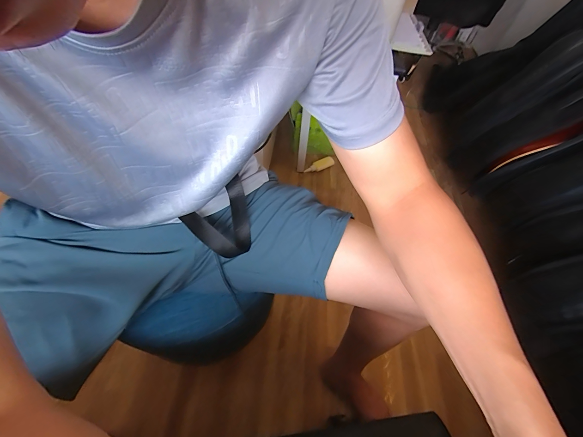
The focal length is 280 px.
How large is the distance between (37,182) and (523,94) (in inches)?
55.29

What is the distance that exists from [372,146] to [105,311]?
41.3 cm

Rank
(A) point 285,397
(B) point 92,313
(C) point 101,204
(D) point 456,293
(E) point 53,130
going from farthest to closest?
(A) point 285,397, (B) point 92,313, (C) point 101,204, (D) point 456,293, (E) point 53,130

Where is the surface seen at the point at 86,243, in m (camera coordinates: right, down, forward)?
(-0.273, 0.033, 0.370)

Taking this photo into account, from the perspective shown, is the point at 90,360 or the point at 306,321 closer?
the point at 90,360

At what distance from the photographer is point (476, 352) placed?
0.226m

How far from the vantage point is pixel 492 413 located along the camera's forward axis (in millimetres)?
213

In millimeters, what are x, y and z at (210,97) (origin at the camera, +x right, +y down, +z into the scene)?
(-74, -110, 254)

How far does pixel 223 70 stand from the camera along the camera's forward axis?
23.5 centimetres

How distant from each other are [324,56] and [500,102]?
1266 mm

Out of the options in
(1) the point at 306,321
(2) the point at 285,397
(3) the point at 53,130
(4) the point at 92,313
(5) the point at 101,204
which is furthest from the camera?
(1) the point at 306,321

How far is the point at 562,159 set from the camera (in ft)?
2.735

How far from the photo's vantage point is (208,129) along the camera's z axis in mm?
270

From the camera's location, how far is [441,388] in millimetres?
764

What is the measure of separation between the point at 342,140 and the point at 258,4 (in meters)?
0.132

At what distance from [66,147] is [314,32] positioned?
0.688ft

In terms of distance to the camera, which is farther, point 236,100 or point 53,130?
point 236,100

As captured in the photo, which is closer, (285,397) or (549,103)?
(285,397)

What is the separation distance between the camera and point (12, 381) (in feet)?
0.654

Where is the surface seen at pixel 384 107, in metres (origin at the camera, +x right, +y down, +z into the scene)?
(0.085, -0.102, 0.256)

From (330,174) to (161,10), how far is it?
3.878 ft

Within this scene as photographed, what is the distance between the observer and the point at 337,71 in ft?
0.773

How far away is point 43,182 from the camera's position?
0.744 ft
